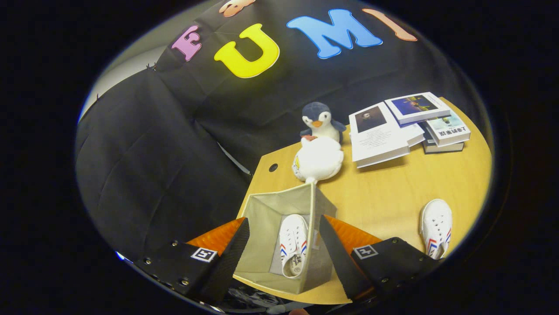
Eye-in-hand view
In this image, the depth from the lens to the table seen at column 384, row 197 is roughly 11.6 in.
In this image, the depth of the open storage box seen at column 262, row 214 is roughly 13.9 in.
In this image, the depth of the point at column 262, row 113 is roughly 29.1 in.
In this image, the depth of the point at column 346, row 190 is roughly 15.1 in.
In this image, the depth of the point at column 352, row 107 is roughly 23.2 in.
